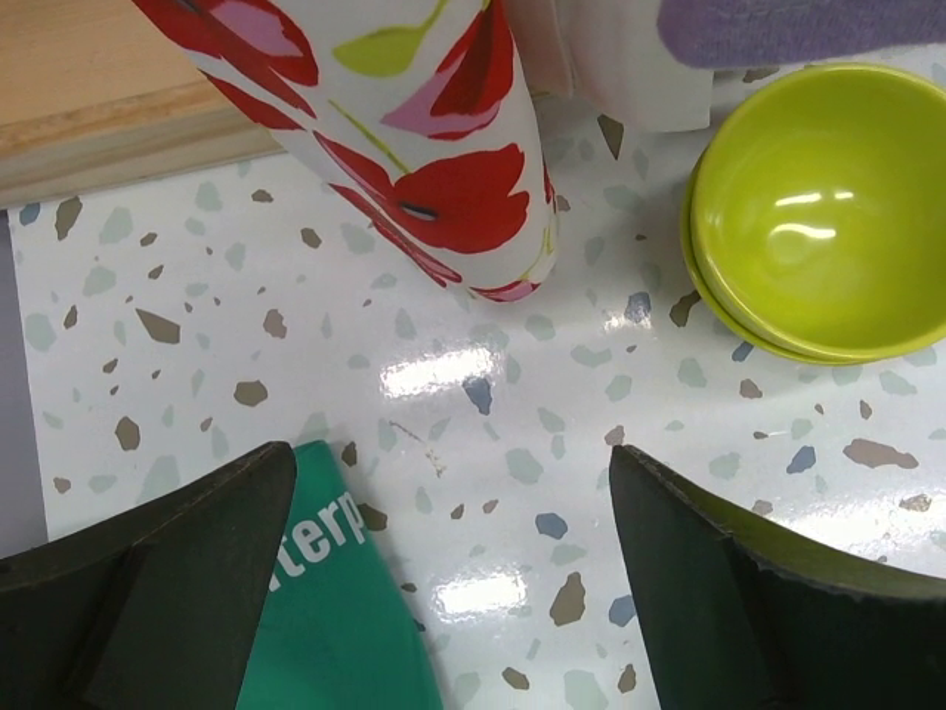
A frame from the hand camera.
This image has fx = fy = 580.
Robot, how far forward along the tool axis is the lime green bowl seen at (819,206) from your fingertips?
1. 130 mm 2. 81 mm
1
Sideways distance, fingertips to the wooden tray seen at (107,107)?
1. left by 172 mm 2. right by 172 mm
1
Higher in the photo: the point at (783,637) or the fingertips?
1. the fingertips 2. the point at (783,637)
1
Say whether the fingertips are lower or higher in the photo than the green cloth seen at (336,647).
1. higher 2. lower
1
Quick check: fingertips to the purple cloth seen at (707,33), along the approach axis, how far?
16 mm
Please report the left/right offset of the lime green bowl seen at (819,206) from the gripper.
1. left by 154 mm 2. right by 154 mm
2
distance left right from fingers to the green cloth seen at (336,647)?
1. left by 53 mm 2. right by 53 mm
1
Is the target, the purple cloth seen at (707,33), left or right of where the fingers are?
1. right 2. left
1
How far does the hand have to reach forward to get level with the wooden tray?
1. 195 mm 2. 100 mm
1
